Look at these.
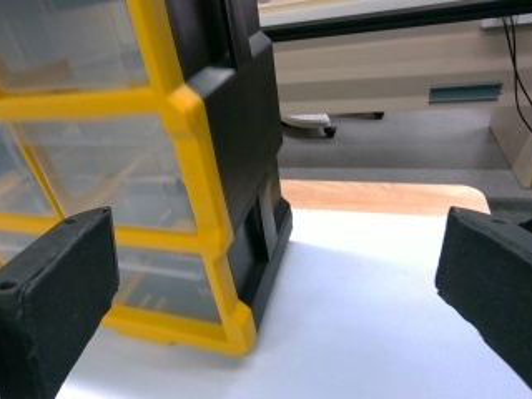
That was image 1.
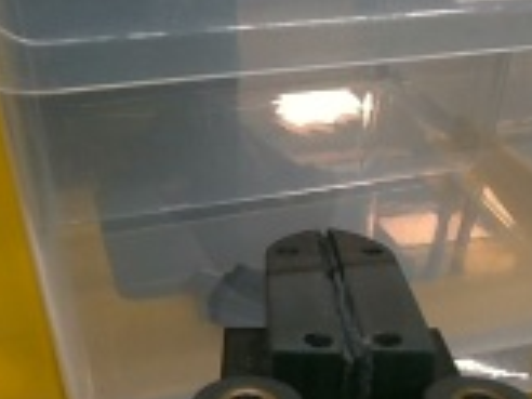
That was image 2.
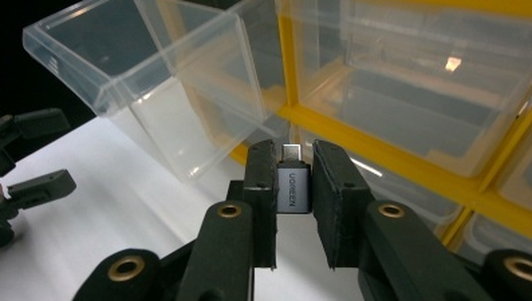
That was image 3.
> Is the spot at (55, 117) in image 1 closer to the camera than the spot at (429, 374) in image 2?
No
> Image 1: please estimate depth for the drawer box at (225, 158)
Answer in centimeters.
20.7 cm
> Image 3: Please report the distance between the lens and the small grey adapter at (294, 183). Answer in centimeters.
9.5 cm
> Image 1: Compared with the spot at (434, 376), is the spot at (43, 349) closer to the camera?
Yes
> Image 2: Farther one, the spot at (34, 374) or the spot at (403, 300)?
The spot at (34, 374)
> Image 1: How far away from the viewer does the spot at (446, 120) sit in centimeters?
192.7 cm
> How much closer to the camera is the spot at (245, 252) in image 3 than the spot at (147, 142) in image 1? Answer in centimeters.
13.6 cm
